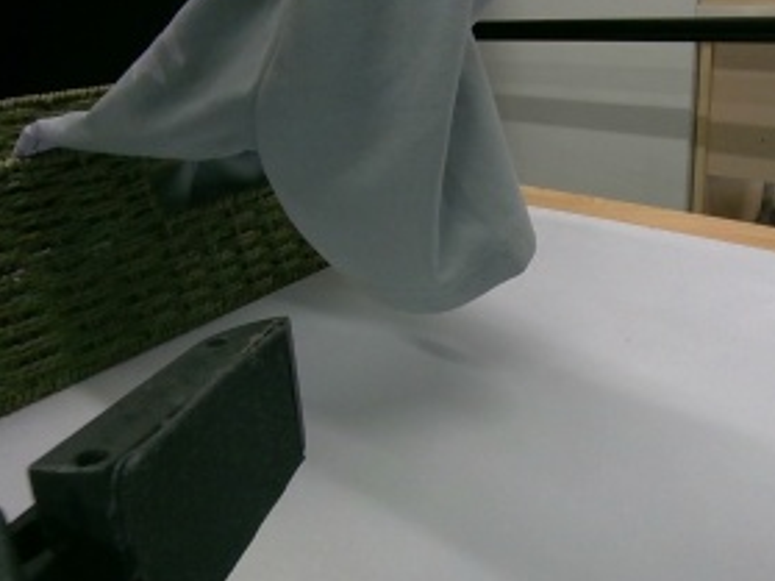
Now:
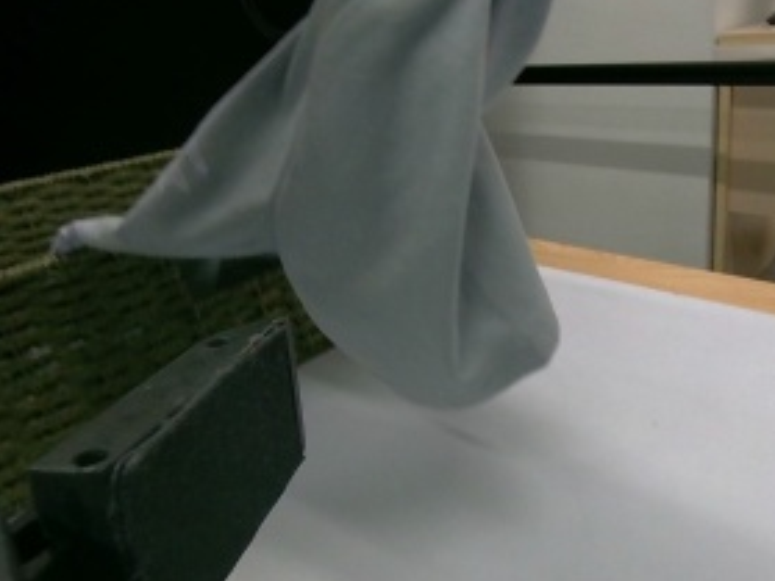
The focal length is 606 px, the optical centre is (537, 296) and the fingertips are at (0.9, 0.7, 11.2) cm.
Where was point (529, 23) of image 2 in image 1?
out of view
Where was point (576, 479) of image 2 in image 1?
[551, 383]
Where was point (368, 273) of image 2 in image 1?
[351, 170]
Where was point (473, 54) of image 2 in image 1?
out of view
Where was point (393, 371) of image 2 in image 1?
[371, 271]
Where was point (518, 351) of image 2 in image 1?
[495, 255]
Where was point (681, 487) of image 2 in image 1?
[655, 391]
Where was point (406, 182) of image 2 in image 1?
[395, 75]
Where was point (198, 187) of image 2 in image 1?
[175, 79]
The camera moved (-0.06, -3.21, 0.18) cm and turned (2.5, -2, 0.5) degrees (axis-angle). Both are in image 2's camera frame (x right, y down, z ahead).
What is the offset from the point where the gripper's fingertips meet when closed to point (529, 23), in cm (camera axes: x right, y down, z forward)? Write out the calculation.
Same point in image 1: out of view, so can't triangulate
Depth by eye ~ 23.5 cm
Right of the camera = (x - centre x) * depth / focal length = (529 - 537) * 23.5 / 606 = -0.3 cm
Down from the camera = (y - centre y) * depth / focal length = (23 - 296) * 23.5 / 606 = -10.6 cm
From the fingertips = (right, down, depth) - fingertips = (-0.3, -10.6, 23.5) - (0.9, 0.7, 11.2) = (-1.2, -11.3, 12.3) cm
Is that point where the fingertips would close? no
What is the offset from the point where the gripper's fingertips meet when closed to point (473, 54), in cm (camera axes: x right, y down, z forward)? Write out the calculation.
Same point in image 1: out of view, so can't triangulate
Depth by eye ~ 21.4 cm
Right of the camera = (x - centre x) * depth / focal length = (473 - 537) * 21.4 / 606 = -2.3 cm
Down from the camera = (y - centre y) * depth / focal length = (54 - 296) * 21.4 / 606 = -8.5 cm
From the fingertips = (right, down, depth) - fingertips = (-2.3, -8.5, 21.4) - (0.9, 0.7, 11.2) = (-3.2, -9.2, 10.2) cm
Is that point where the fingertips would close? no
